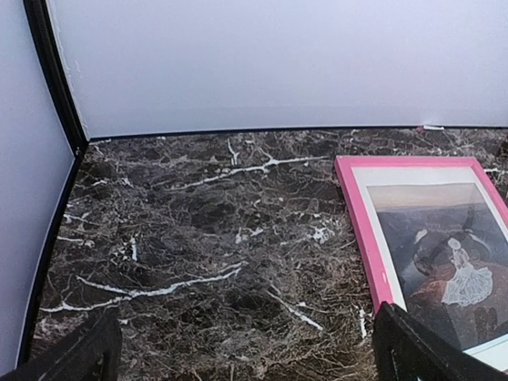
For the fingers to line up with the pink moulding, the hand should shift 17 centimeters right.
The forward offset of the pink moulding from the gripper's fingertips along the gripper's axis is 22 centimeters.
